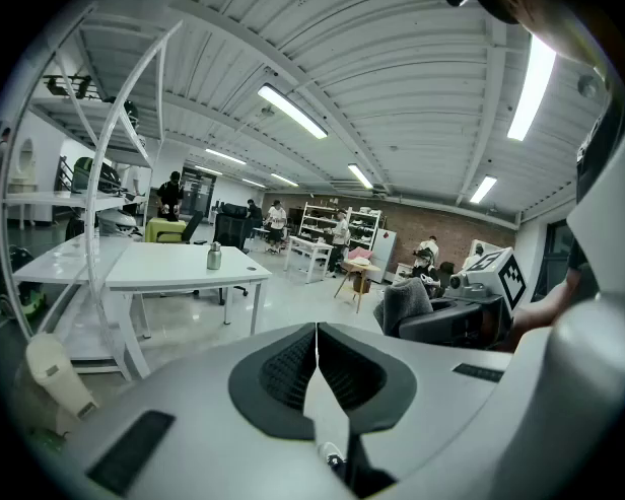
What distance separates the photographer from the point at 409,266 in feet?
11.97

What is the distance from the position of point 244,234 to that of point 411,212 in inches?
177.05

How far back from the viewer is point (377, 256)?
4.11 meters

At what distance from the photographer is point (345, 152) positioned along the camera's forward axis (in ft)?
10.20

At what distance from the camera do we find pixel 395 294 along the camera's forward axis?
0.494 feet

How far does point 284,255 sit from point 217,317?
335.8 centimetres

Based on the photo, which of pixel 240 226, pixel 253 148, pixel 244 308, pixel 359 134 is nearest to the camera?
pixel 244 308

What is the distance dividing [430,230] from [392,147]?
8.830 feet

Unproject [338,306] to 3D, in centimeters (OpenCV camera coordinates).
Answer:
(40.7, 90.3, 233.3)

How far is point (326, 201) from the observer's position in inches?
212.74

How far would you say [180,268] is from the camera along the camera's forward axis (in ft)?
2.02

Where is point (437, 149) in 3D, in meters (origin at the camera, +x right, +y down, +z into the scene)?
(2.152, -1.729, 1.902)

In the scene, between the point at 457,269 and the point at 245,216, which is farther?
the point at 457,269

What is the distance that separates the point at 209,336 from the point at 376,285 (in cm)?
376.5

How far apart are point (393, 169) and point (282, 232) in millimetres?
3390

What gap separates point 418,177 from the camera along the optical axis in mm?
3078

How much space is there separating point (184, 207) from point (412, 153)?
7472mm

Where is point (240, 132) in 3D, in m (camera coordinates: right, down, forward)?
(-1.511, -2.471, 2.584)

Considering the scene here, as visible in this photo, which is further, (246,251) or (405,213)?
(405,213)

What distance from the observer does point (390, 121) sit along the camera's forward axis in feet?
5.74

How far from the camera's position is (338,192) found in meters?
5.30

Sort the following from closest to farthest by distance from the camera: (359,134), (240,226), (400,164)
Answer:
(240,226) → (359,134) → (400,164)
